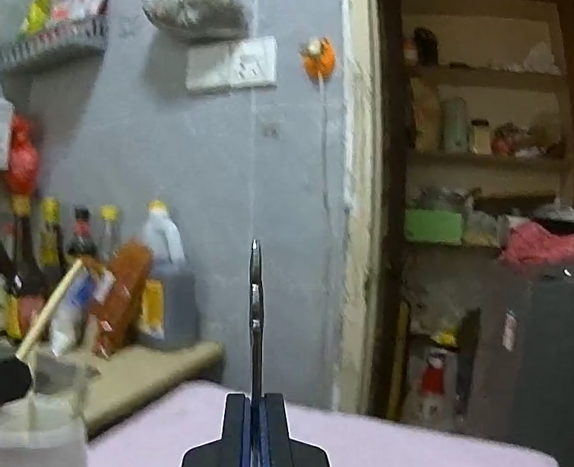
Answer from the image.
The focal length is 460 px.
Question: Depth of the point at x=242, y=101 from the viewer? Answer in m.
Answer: 0.79 metres

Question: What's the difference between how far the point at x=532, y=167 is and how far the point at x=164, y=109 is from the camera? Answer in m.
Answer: 0.96 metres

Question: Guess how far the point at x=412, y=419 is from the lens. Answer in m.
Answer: 1.60 metres

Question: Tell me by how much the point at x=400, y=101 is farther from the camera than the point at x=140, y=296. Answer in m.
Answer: 0.95 metres

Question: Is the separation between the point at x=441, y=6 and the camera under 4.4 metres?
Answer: yes

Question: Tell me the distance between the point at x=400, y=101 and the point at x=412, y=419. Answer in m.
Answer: 1.21 metres

